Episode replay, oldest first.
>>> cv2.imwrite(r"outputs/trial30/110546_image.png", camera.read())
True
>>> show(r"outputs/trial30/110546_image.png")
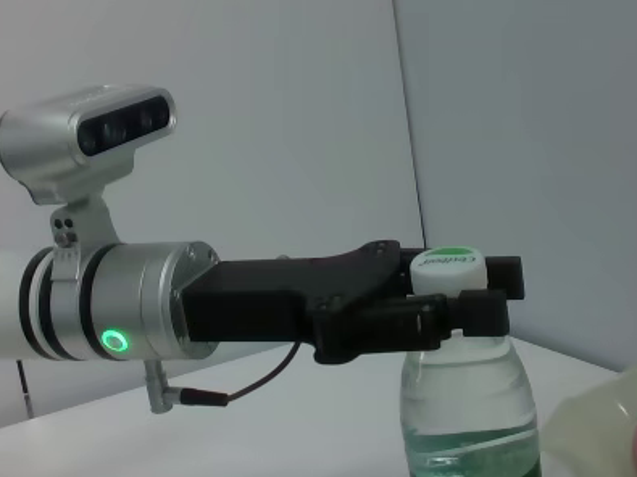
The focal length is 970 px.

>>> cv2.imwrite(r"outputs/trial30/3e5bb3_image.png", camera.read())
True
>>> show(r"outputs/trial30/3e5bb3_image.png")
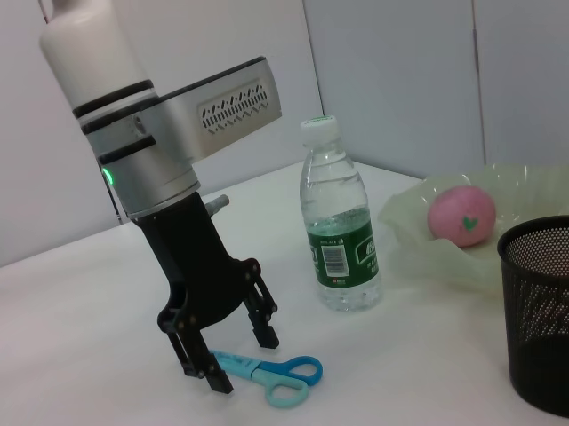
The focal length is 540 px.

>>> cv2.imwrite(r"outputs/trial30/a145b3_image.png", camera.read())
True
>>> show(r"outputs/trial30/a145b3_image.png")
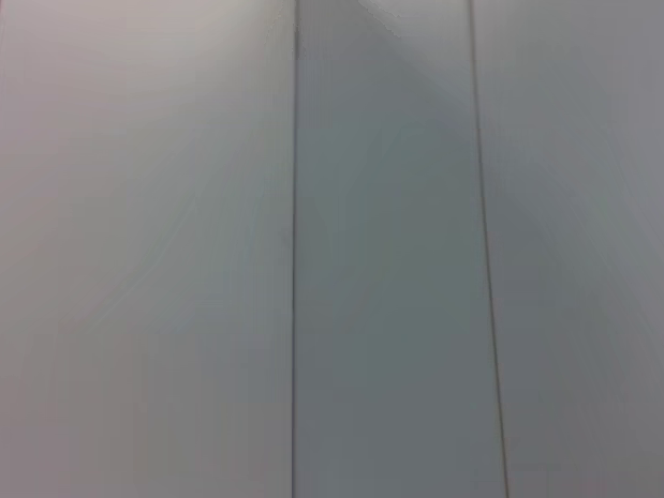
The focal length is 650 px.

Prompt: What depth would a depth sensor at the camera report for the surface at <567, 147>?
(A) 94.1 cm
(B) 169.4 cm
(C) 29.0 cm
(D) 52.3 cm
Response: D

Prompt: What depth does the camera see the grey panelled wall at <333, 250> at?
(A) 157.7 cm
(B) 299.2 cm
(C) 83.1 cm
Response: C

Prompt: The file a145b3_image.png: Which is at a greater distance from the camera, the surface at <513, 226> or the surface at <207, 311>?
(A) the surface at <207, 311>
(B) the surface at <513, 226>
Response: A

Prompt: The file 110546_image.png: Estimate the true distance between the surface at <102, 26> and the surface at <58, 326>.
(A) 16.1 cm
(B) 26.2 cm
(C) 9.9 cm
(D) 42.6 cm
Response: D

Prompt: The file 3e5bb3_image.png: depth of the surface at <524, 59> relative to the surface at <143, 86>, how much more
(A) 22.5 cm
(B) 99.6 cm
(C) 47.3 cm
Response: A

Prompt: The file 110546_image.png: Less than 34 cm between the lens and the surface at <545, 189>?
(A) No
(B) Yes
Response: A

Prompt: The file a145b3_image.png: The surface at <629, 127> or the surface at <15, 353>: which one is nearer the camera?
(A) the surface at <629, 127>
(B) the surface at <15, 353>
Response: A

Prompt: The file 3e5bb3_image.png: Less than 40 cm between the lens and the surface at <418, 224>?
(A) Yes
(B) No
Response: B

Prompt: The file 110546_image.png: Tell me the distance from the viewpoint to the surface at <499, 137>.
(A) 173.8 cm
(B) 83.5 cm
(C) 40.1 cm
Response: B

